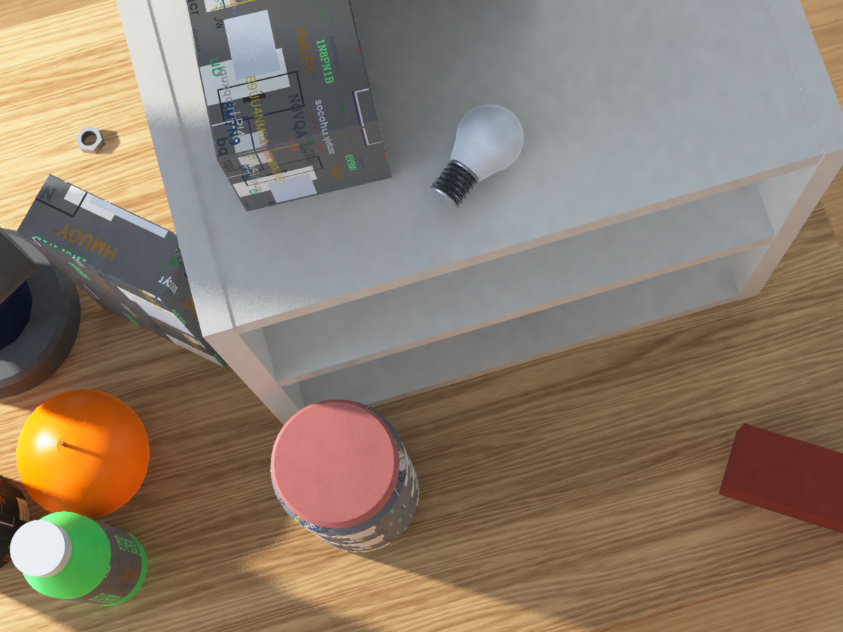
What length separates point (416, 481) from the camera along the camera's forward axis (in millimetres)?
917

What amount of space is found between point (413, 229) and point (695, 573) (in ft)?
1.154

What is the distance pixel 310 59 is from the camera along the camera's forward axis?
638 mm

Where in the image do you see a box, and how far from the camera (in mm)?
[117,261], 805 mm

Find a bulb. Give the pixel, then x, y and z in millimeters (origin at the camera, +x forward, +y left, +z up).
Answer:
(478, 152), at (673, -26, 74)

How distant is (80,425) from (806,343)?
459mm

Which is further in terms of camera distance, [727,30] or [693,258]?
[693,258]

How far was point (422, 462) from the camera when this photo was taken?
3.120 ft

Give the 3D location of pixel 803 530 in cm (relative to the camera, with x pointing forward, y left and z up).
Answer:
(92.7, -23.8, -13.4)

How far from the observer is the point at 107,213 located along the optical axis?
2.662ft

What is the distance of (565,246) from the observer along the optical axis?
826mm

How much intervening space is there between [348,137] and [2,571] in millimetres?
459

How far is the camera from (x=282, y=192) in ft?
2.250

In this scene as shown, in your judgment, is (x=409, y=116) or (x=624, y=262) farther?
(x=624, y=262)

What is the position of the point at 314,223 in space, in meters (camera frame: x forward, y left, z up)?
(0.698, 0.050, 0.043)

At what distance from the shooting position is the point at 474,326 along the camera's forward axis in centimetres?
82.6

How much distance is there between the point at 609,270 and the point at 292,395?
206 millimetres

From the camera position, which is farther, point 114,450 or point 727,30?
point 114,450

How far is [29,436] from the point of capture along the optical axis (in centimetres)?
90.0
